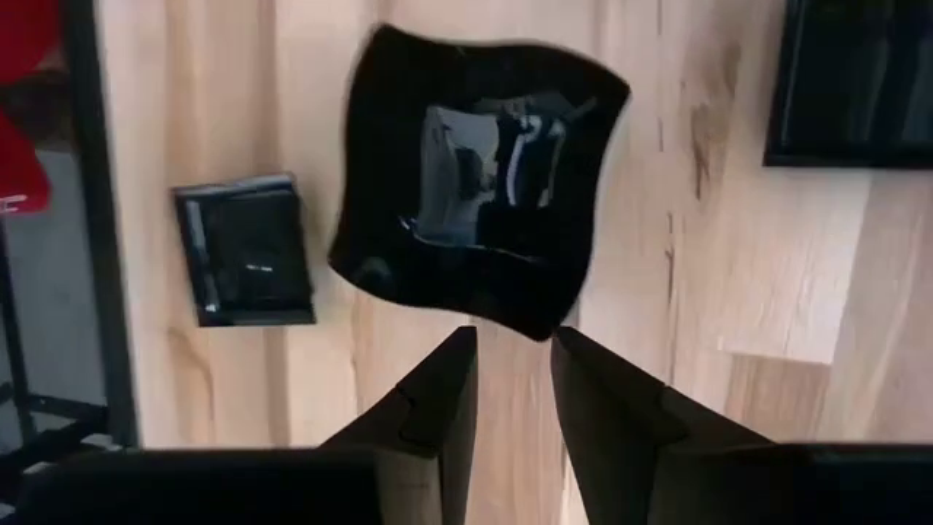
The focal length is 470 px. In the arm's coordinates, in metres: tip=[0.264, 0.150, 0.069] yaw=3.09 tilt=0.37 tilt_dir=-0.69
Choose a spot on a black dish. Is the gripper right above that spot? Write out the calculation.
Black dish: pixel (481, 121)
Going straight down, the gripper lands at: (553, 299)
Error right in the picture ~ -0.024 m
Error up in the picture ~ 0.057 m
Picture right, in the arm's axes = (cos(yaw), sin(yaw)) = (cos(3.09), sin(3.09)) = (-0.999, 0.052)
Picture up, in the arm's axes = (-sin(yaw), cos(yaw)) = (-0.052, -0.999)
Move = error right * picture right + error up * picture up = -0.024 * (-0.999, 0.052) + 0.057 * (-0.052, -0.999) = (0.021, -0.058) m
New position = tip + move = (0.264, 0.150) + (0.021, -0.058) = (0.285, 0.092) m
Distance to move = sqrt(0.021**2 + (-0.058)**2) = 0.062 m
Lined up (within 0.02 m)? 0.062 >= 0.02, so no
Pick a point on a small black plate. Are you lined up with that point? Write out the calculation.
Small black plate: pixel (238, 216)
Going straight down, the gripper lands at: (553, 299)
Error right in the picture ~ -0.138 m
Error up in the picture ~ 0.025 m
Picture right, in the arm's axes = (cos(yaw), sin(yaw)) = (cos(3.09), sin(3.09)) = (-0.999, 0.052)
Picture up, in the arm's axes = (-sin(yaw), cos(yaw)) = (-0.052, -0.999)
Move = error right * picture right + error up * picture up = -0.138 * (-0.999, 0.052) + 0.025 * (-0.052, -0.999) = (0.137, -0.032) m
New position = tip + move = (0.264, 0.150) + (0.137, -0.032) = (0.401, 0.118) m
Distance to move = sqrt(0.137**2 + (-0.032)**2) = 0.141 m
Lined up (within 0.02 m)? 0.141 >= 0.02, so no
